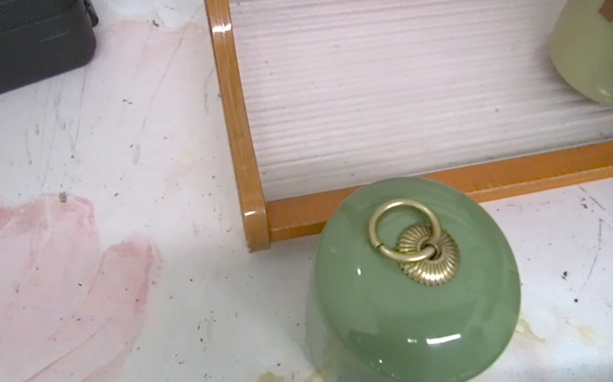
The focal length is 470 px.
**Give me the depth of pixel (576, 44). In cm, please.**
About 28 centimeters from the camera.

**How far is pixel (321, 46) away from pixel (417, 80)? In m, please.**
That's roughly 0.07 meters.

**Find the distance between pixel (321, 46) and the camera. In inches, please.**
Estimated at 12 inches.

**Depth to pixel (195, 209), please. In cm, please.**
Maybe 26 centimeters.

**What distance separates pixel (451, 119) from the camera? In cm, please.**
29 centimeters.

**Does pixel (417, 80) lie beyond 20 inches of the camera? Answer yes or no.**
no

